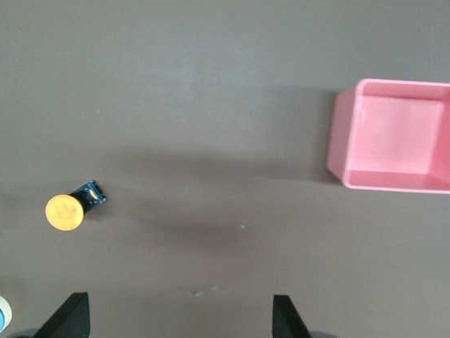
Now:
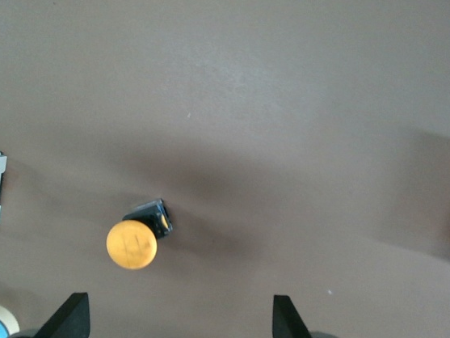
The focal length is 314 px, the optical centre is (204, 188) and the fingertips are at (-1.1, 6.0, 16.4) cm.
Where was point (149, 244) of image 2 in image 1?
[76, 209]
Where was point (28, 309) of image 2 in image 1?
[14, 290]
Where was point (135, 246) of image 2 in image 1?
[66, 212]
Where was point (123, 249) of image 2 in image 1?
[58, 216]
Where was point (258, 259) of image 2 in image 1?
[181, 213]
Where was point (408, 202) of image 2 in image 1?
[283, 143]
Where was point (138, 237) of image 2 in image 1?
[66, 205]
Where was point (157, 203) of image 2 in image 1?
[88, 182]
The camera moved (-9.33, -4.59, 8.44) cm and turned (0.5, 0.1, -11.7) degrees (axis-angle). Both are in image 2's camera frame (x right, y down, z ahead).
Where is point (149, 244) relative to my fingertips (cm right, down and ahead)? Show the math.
In image 1: (76, 209)
Lens distortion: small
With the camera's turn undone = (76, 209) rotated by (-0.5, -0.1, 11.7) degrees = (73, 185)
Parallax in x = 73 − 149 = -76 px
Pixels from centre = 73 − 204 = -131 px
Depth = (focal length × move right − pixels from centre × move ahead) ÷ parallax = (314 × (-9.33) − (-131) × 8.44) ÷ (-76) = (-2929.62 − (-1105.64)) ÷ (-76) = -1823.98 ÷ (-76) = 24.0 cm
Right of the camera = (x − centre x) × depth ÷ focal length = (149 − 204) × 24.0 ÷ 314 = -4.2 cm
Down from the camera = (y − centre y) × depth ÷ focal length = (244 − 188) × 24.0 ÷ 314 = 4.3 cm
From the fingertips = (right, down, depth) − fingertips = (-4.2, 4.3, 24.0) − (-1.1, 6.0, 16.4) = (-3.1, -1.7, 7.6) cm
Would the fingertips close on that exact spot? no
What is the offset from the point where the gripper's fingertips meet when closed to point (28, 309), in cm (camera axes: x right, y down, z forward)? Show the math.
In image 1: (14, 290)
Lens distortion: small
With the camera's turn undone = (14, 290) rotated by (-0.5, -0.1, 11.7) degrees = (-4, 252)
Parallax in y = 252 − 309 = -57 px
Pixels from centre = 252 − 188 = 64 px
Depth = (focal length × move down − pixels from centre × move ahead) ÷ parallax = (314 × (-4.59) − 64 × 8.44) ÷ (-57) = (-1441.26 − 540.16) ÷ (-57) = -1981.42 ÷ (-57) = 34.8 cm
Right of the camera ≈ -19.8 cm
Down from the camera ≈ 13.5 cm
From the fingertips = (right, down, depth) − fingertips = (-19.8, 13.5, 34.8) − (-1.1, 6.0, 16.4) = (-18.7, 7.5, 18.4) cm
Would the fingertips close on that exact spot? no
